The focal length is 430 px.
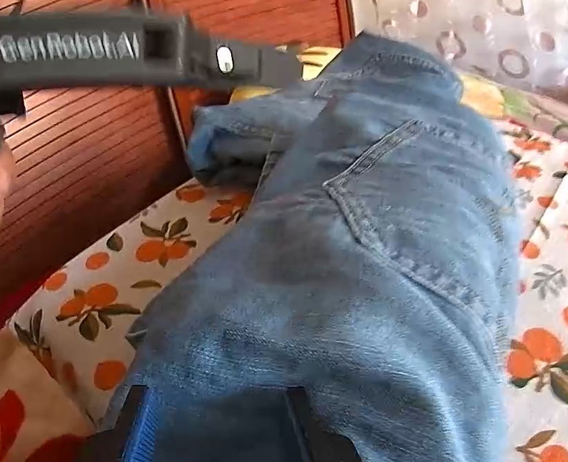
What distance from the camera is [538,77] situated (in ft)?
5.576

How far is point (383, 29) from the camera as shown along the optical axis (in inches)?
81.35

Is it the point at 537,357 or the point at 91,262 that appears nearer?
the point at 537,357

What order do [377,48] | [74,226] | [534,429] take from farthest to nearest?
[74,226] > [377,48] > [534,429]

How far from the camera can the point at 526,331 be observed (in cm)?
23.0

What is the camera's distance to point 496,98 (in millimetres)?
1161

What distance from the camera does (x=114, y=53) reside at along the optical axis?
0.105 m

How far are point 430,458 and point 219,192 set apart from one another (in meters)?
0.301

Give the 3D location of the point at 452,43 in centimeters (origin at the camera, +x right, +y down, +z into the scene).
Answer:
(84.9, -93.4, 189.4)

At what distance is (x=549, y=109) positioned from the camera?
1.130 metres

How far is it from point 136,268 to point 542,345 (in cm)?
28.3

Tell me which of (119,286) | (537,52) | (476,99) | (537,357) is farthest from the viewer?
(537,52)

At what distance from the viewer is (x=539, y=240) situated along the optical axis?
0.293m

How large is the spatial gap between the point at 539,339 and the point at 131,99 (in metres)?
0.781

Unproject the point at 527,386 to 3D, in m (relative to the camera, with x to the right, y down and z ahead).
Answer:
(0.137, 0.078, 0.200)

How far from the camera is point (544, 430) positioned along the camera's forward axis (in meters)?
0.177

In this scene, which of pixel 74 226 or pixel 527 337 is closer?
pixel 527 337

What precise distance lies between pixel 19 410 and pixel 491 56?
2196 mm

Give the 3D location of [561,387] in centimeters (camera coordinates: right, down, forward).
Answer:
(15.9, 7.9, 19.5)

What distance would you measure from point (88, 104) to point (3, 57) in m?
0.700

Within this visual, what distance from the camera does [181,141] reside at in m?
0.906

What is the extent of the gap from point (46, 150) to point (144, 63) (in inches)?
26.72

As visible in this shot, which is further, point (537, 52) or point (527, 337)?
point (537, 52)
